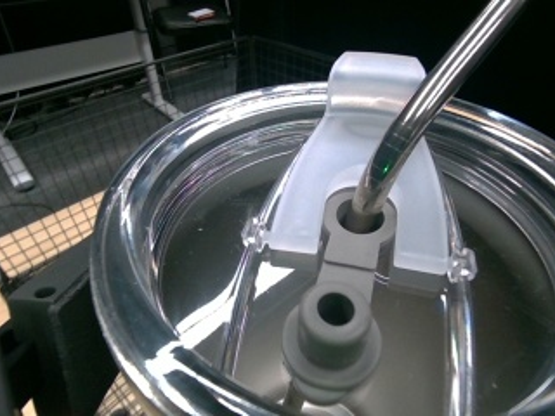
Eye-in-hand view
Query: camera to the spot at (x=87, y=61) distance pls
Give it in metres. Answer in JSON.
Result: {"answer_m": 1.85}
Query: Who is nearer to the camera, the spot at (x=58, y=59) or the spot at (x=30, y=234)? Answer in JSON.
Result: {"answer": "spot at (x=30, y=234)"}
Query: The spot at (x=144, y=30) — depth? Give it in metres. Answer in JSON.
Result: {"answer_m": 1.90}
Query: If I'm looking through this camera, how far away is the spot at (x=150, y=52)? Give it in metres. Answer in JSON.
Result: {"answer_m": 1.96}
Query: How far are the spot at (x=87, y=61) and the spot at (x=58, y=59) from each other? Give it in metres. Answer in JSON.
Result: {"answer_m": 0.12}
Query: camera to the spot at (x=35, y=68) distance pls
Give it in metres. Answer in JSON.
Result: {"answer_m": 1.73}
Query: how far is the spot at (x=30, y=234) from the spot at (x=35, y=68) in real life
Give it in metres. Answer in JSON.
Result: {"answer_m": 1.65}
